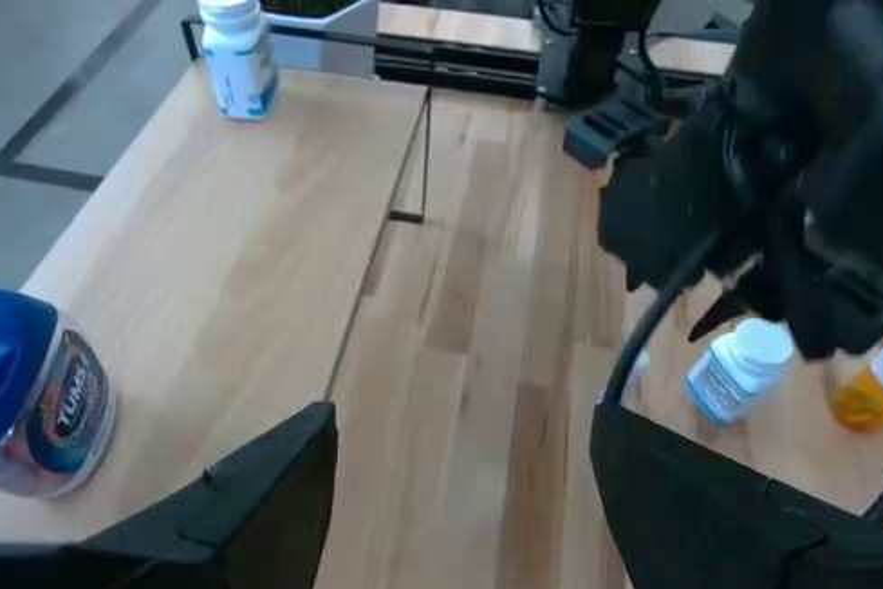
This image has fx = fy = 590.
1. Tell me the up/down offset of the white blue-labelled bottle located at column 235, row 35 relative to the end effector's line of sight in the wrist image. Answer in a sentence.
I'd say 108 millimeters up.
2. from the fingertips, is the blue-lidded jar located at column 8, row 382 under 400 millimeters away
(yes/no)
yes
3. Test item: indicate whether the white blue-labelled bottle located at column 235, row 35 is located left or right of the gripper. Answer in a sentence.
It's left for the white blue-labelled bottle located at column 235, row 35.
4. After a 140 millimeters push forward along its pointing axis, is the end effector still shy of the white blue-labelled bottle located at column 235, row 35? (yes/no)
yes
